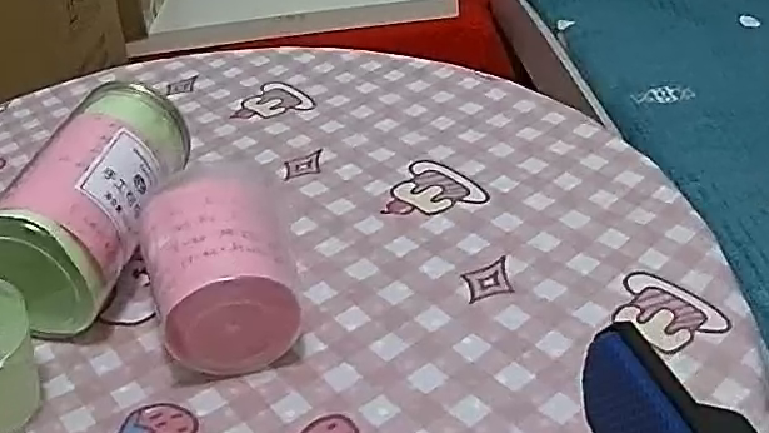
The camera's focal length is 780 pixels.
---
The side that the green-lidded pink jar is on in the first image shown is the left.
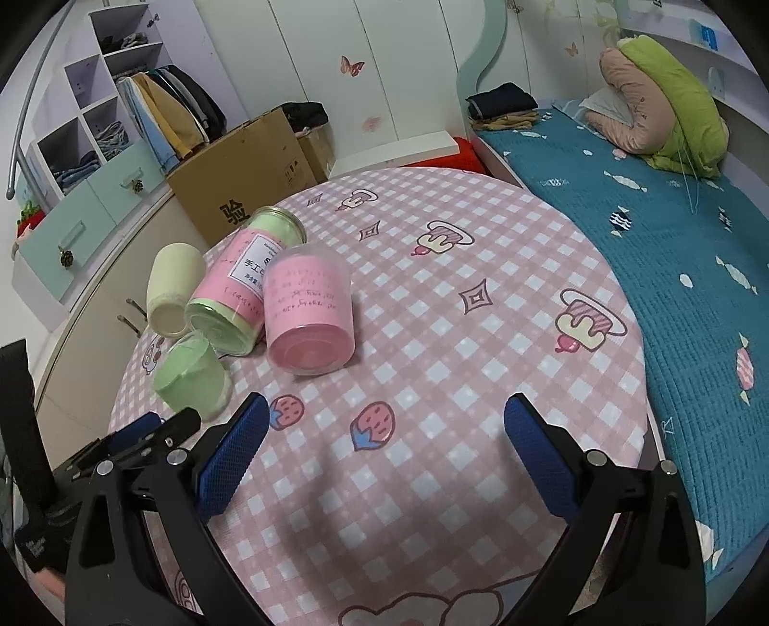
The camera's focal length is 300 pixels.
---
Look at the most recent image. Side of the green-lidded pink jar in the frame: left.
